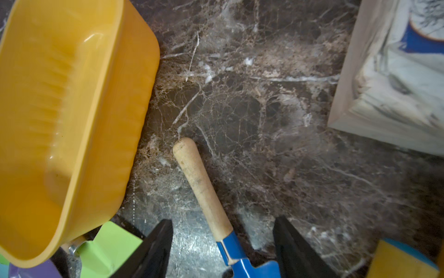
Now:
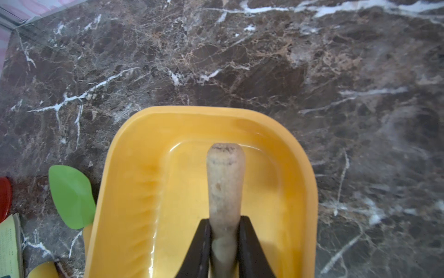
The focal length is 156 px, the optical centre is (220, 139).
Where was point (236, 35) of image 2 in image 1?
out of view
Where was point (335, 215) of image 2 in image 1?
[186, 81]
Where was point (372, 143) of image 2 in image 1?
[214, 24]
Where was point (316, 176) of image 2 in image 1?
[178, 55]
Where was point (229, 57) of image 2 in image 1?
out of view
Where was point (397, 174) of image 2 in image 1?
[226, 44]
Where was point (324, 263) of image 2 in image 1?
[175, 116]
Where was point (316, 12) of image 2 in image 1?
out of view
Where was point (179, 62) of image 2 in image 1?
out of view
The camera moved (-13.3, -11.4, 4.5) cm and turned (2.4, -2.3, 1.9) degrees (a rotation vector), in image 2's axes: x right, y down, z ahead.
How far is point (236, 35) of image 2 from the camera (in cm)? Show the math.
In image 1: out of view, so can't triangulate
Depth ≈ 18.7 cm
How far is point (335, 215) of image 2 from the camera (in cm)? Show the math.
In image 1: (186, 81)
Lens distortion: small, but non-square pixels can throw off triangulation
Depth ≈ 13.4 cm
